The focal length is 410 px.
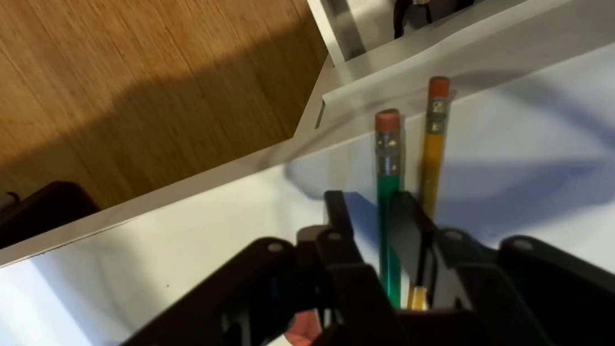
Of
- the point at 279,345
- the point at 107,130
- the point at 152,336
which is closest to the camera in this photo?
the point at 152,336

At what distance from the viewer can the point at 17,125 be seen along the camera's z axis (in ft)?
3.438

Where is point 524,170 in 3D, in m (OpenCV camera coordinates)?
(0.088, -0.001, 0.169)

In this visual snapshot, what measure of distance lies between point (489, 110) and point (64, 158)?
1167 millimetres

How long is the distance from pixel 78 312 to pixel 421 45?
30.6 cm

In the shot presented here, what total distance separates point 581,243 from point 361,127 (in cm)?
10.7

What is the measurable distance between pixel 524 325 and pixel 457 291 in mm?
19

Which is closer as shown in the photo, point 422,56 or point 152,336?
point 152,336

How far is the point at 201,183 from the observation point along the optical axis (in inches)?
8.16

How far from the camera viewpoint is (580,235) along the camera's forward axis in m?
0.178

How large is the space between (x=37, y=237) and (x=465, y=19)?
0.357 metres

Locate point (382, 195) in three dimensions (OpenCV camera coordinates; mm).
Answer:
(32, 10, 176)

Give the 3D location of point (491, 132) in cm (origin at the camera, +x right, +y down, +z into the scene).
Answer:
(7.2, -1.6, 16.4)

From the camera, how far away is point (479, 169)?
17.1cm

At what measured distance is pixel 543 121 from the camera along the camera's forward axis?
15.9 cm

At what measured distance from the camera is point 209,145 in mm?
1009

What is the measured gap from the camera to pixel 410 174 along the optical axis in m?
0.175

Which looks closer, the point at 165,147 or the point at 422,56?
the point at 422,56

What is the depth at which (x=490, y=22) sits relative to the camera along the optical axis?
30.7 cm

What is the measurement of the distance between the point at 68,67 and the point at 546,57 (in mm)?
1061

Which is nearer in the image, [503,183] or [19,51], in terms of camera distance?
[503,183]

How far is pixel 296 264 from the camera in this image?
0.121 meters

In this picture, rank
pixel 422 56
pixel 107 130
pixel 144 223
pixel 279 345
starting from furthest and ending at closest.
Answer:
pixel 107 130, pixel 422 56, pixel 279 345, pixel 144 223
